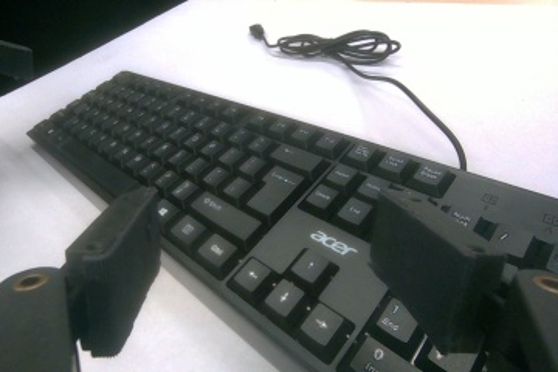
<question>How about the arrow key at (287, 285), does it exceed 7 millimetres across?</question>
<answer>Yes.</answer>
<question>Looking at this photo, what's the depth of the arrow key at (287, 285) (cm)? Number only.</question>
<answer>15.1</answer>
